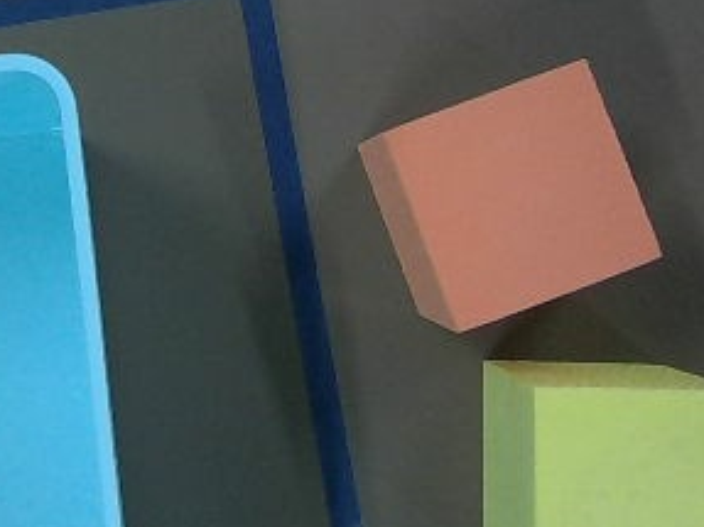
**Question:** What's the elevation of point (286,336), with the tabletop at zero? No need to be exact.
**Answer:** 0 millimetres

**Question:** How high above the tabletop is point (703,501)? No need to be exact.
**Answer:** 58 millimetres

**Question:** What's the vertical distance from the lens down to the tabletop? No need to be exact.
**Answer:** 381 millimetres

